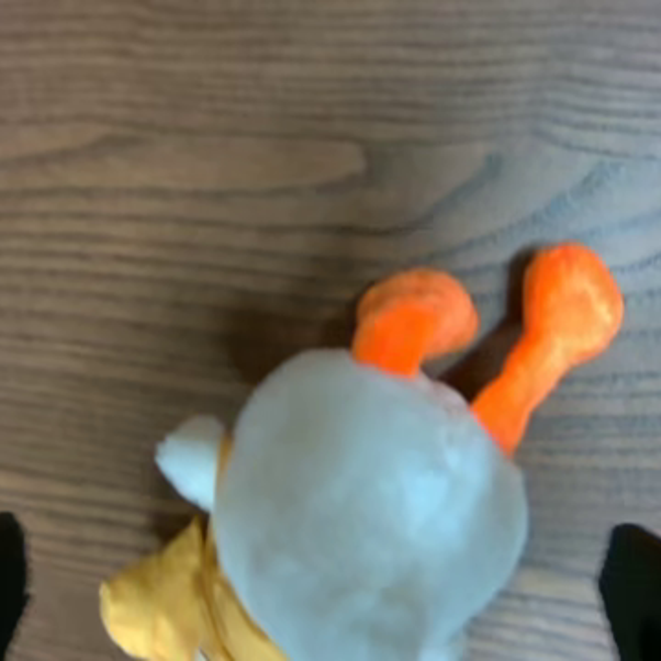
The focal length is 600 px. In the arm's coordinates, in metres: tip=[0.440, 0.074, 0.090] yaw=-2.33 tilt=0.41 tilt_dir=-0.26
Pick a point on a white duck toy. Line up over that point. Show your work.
White duck toy: at (349, 559)
Going straight down, the gripper lands at: (342, 483)
Gap right in the picture ≈ 0.002 m
Gap up in the picture ≈ -0.016 m
Picture right, in the arm's axes = (cos(yaw), sin(yaw)) = (cos(-2.33), sin(-2.33)) = (-0.688, -0.725)
Picture up, in the arm's axes = (-sin(yaw), cos(yaw)) = (0.725, -0.688)
Move = gap right × picture right + gap up × picture up = 0.002 × (-0.688, -0.725) + (-0.016) × (0.725, -0.688) = (-0.013, 0.010) m
Goal = tip + move = (0.440, 0.074) + (-0.013, 0.010) = (0.427, 0.084) m
Length of the move = √((-0.013)² + 0.010²) = 0.016 m
Already lined up (within 0.02 m)? 0.016 < 0.02, so yes
